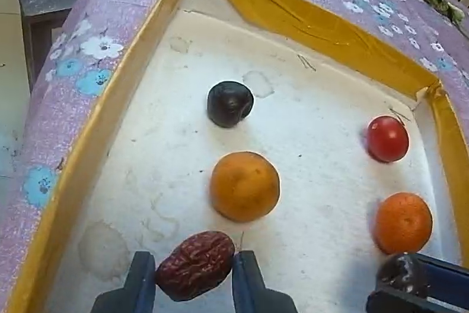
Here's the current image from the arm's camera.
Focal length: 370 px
Any idea how wide the wrinkled red date located at (198,266) is, in cm? Number only. 1.9
The wrinkled red date located at (198,266), length end to end, in cm? Number only. 2.9
check: width of the dark fruit located at (228,100) < 5 centimeters? Answer yes or no. Yes
which one closer to camera, the wrinkled red date located at (198,266) or the dark fruit located at (228,100)? wrinkled red date
